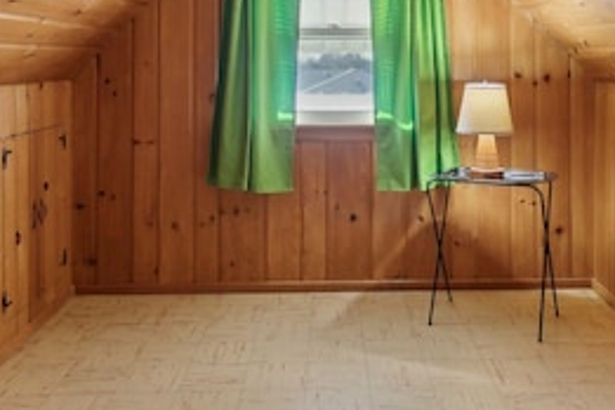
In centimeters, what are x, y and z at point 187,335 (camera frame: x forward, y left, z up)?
(370, 52, -56)

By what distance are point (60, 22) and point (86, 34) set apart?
0.50 meters

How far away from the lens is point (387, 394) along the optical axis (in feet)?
9.85

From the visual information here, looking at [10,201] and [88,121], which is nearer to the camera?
[10,201]

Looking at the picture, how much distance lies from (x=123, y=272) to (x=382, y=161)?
1.46 meters

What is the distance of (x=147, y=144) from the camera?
4196 mm

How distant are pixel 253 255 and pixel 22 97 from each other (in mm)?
1428

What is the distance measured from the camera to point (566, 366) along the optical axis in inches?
127

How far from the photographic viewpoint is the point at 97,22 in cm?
359

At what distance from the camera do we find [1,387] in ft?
10.4

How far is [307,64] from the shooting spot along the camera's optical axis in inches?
168

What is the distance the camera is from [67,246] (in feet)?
13.8

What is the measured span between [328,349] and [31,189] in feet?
4.89

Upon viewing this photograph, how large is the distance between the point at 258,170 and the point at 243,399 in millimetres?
1379

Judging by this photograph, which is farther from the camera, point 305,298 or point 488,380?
point 305,298

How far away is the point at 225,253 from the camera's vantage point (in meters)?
4.29

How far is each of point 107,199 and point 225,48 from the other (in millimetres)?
993

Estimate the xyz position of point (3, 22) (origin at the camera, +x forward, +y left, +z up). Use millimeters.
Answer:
(2630, 994, 602)

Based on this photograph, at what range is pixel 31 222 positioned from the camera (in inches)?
146

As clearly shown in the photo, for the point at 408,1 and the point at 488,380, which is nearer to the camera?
the point at 488,380

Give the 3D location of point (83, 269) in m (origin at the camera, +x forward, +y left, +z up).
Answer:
(4.32, 1.15, -0.32)
